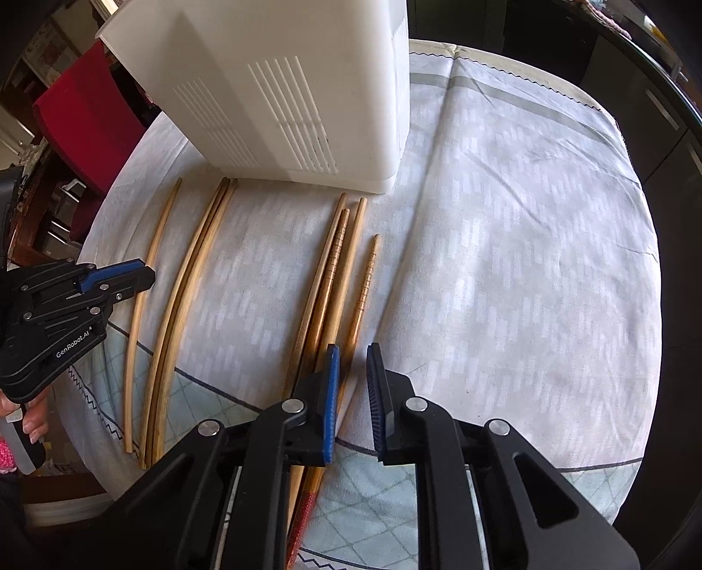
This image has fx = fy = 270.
Input: What distance separates the spot at (287, 195) from the camera in mm?
Output: about 166 mm
Input: Which one is farther, camera-wise: the spot at (226, 286) or the spot at (458, 69)?
Output: the spot at (458, 69)
Input: What depth would a depth sensor at the camera report for the spot at (465, 197) in mm?
Output: about 145 mm
